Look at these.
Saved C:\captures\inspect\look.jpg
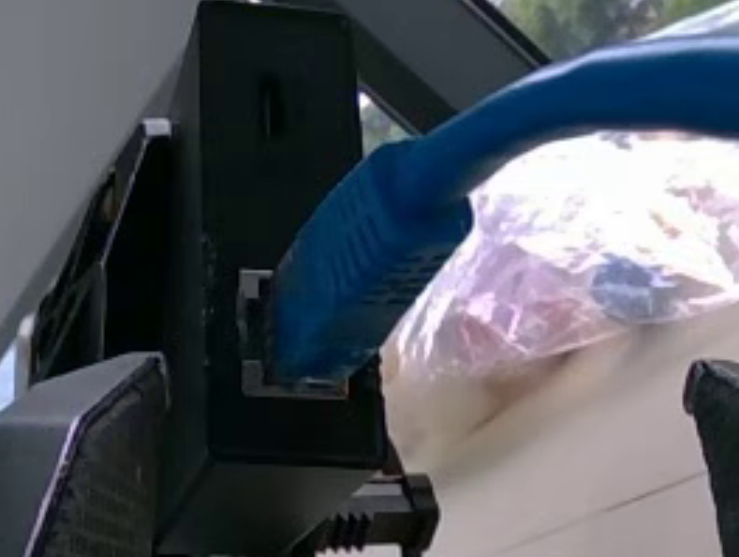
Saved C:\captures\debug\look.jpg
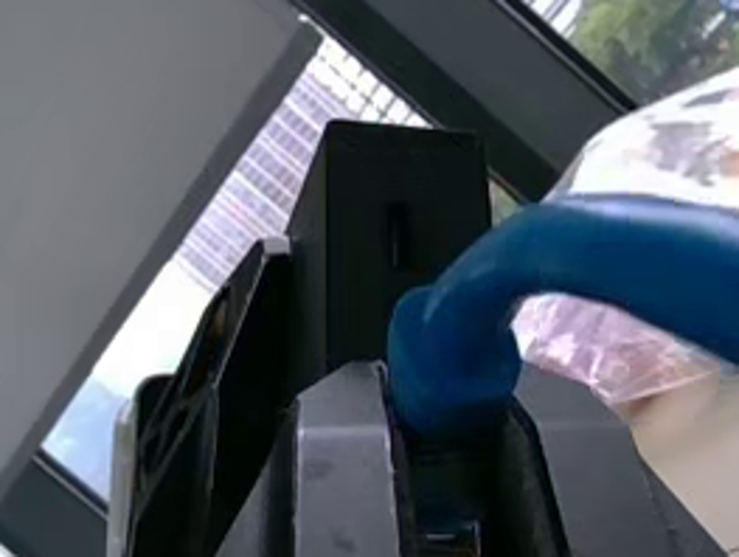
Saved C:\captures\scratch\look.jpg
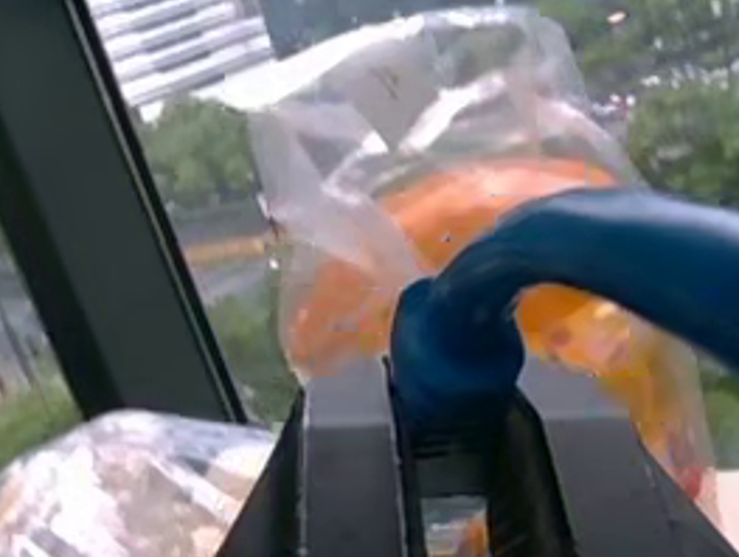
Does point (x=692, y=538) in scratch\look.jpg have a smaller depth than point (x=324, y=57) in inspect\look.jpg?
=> Yes.
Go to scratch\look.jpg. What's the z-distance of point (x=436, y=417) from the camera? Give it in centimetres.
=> Approximately 8.7 centimeters.
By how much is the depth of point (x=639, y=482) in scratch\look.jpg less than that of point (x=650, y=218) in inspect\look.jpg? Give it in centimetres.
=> 44.8 centimeters.
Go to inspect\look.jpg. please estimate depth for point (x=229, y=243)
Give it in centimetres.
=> Approximately 12.7 centimeters.
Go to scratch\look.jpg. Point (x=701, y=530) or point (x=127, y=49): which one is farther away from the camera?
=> Point (x=127, y=49).
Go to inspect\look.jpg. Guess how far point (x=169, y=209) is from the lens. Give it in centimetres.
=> Approximately 14.3 centimeters.
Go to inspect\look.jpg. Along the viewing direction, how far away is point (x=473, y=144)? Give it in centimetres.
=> Approximately 8.5 centimeters.
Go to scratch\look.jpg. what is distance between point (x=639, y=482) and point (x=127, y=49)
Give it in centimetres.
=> Approximately 120.3 centimeters.
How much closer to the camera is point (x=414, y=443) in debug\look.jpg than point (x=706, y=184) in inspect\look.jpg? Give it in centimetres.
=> 42.1 centimeters.
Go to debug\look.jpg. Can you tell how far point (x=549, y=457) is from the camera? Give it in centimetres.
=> Approximately 7.6 centimeters.
